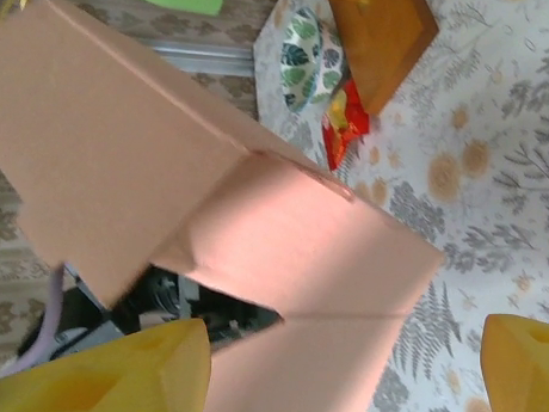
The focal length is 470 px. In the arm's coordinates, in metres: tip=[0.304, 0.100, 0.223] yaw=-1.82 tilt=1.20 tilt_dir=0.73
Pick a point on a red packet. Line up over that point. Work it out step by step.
Red packet: pixel (346, 120)
Going straight down, the gripper lands: right of the image
Gap right in the image: about -0.355 m
Gap up in the image: about 0.122 m
Image right, in the arm's axes = (cos(yaw), sin(yaw)) = (cos(-1.82), sin(-1.82)) = (-0.247, -0.969)
Image up, in the arm's axes = (-sin(yaw), cos(yaw)) = (0.969, -0.247)
Move = gap right * image right + gap up * image up = -0.355 * (-0.247, -0.969) + 0.122 * (0.969, -0.247) = (0.206, 0.314) m
Goal = tip + move = (0.304, 0.100) + (0.206, 0.314) = (0.510, 0.414) m
Length of the move = sqrt(0.206^2 + 0.314^2) = 0.376 m
Lined up already (within 0.02 m)? 0.376 >= 0.02, so no
